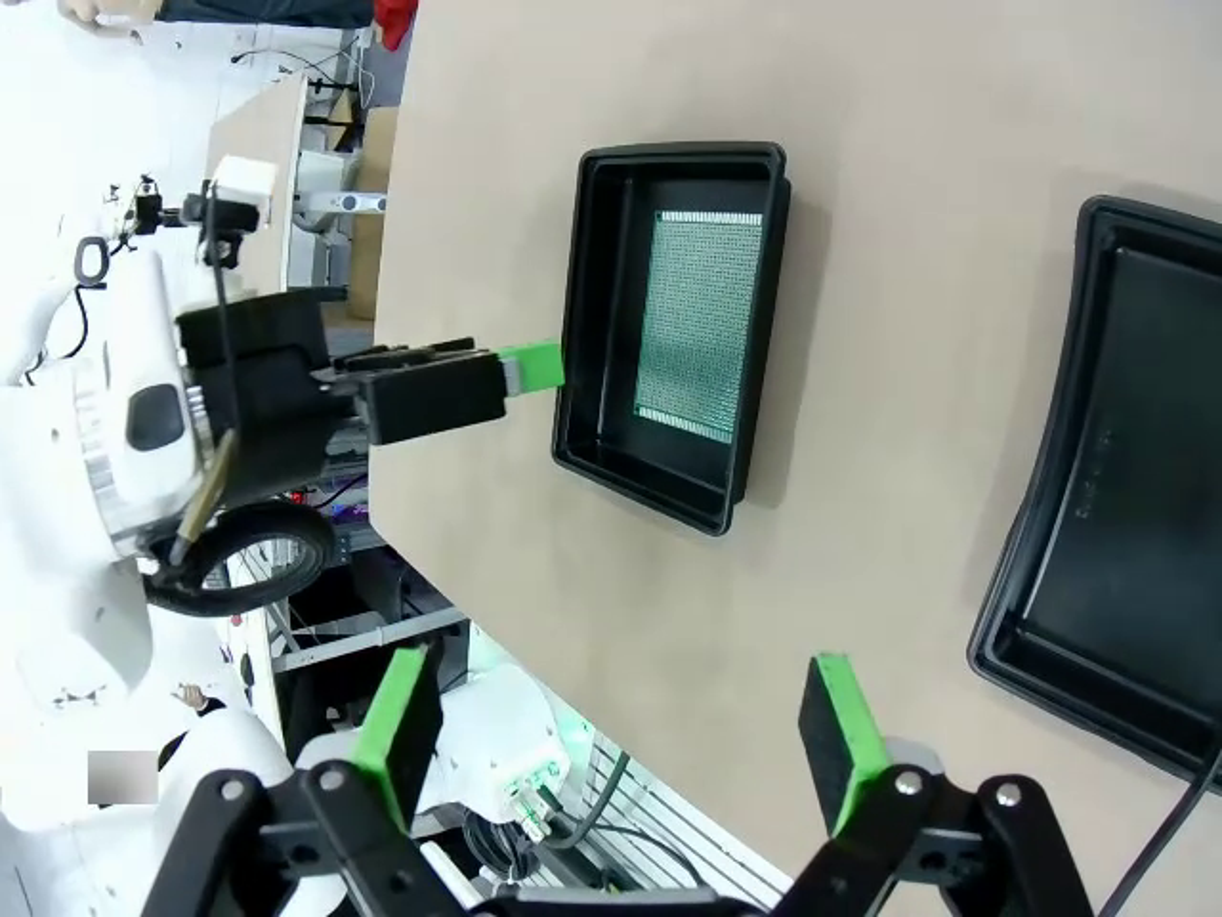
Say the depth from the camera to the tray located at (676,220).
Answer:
Roughly 36.0 centimeters.
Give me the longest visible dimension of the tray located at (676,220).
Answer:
Somewhere around 19.0 centimeters.
